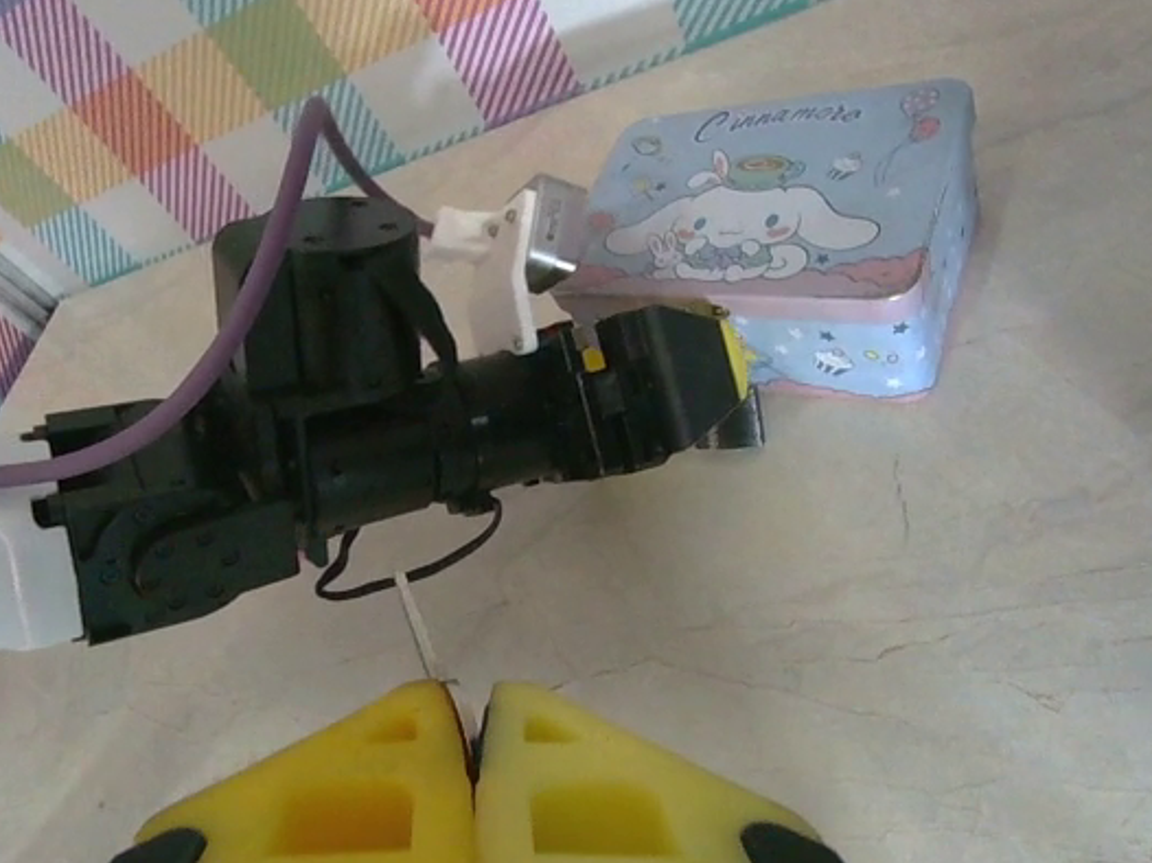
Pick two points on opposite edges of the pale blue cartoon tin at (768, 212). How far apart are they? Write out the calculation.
True span ~ 14.1 cm
Endpoints: (757, 382), (776, 100)
Apparent span = sqrt((776 - 757)**2 + (382 - 100)**2) = 283 px
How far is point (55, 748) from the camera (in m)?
0.536
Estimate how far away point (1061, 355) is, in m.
0.360
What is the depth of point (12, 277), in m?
0.975
